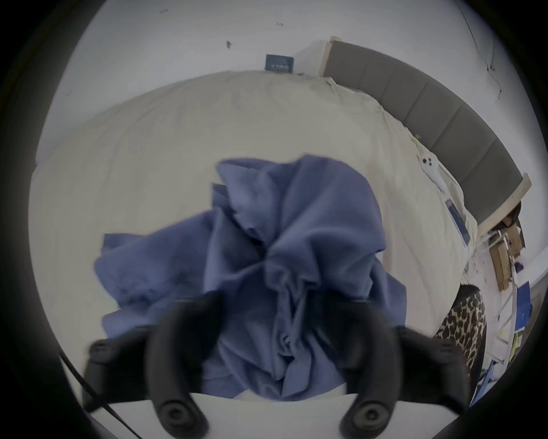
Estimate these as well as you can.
camera proximity the point at (x=204, y=206) vs the point at (x=363, y=110) - the point at (x=204, y=206)
the point at (x=415, y=231)–the point at (x=289, y=126) distance - 31.9 cm
greater camera distance (the point at (x=148, y=254), the point at (x=415, y=231)) - the point at (x=415, y=231)
sensor-to-point at (x=199, y=220) distance - 15.6 cm
camera range gap the point at (x=289, y=126) over the point at (x=188, y=179) - 9.9 cm
the point at (x=188, y=179) distance from the point at (x=148, y=254) - 11.4 cm
